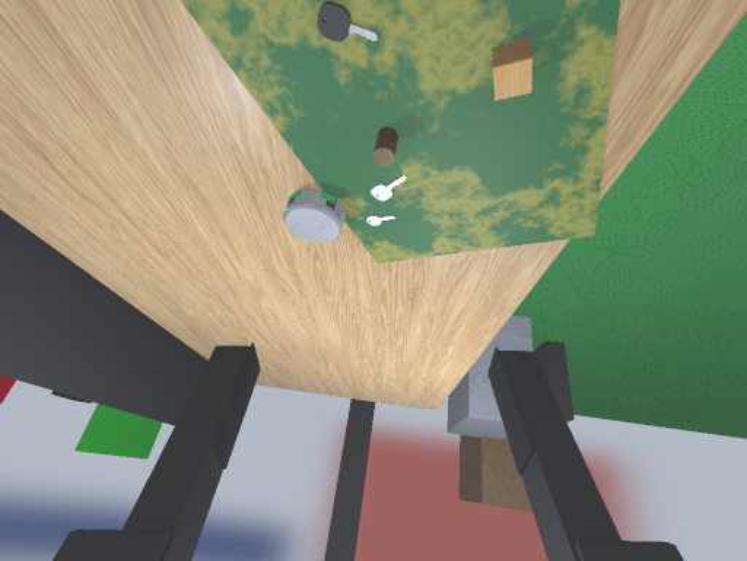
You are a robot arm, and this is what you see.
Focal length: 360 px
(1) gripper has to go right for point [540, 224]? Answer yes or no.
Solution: yes
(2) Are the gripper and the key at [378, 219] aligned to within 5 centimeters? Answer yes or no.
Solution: no
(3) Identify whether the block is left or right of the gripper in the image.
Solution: right
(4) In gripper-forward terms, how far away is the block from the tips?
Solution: roughly 24.1 centimeters
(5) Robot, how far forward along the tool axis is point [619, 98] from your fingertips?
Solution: roughly 27.3 centimeters
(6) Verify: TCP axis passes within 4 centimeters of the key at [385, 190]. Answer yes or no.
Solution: no
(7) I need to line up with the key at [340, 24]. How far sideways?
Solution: left: 3.2 centimeters
